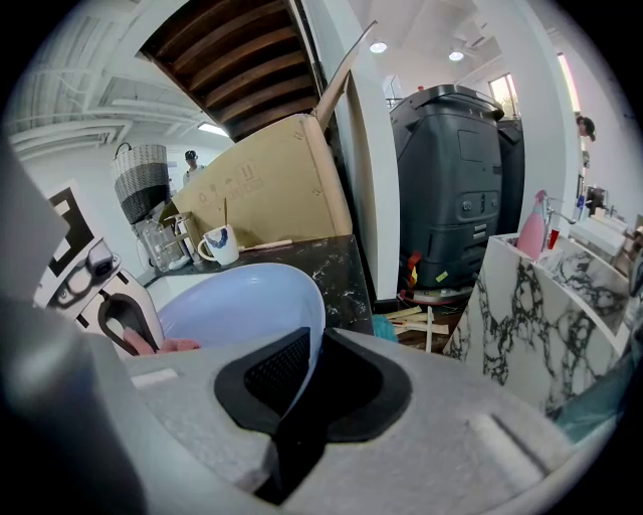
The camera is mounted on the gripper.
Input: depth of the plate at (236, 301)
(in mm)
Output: 200mm
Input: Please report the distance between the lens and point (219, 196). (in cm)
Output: 35.6cm
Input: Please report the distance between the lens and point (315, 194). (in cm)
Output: 32.9cm
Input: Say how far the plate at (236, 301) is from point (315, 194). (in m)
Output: 0.266m
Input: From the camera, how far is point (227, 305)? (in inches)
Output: 7.7in
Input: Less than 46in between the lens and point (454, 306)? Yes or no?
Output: yes
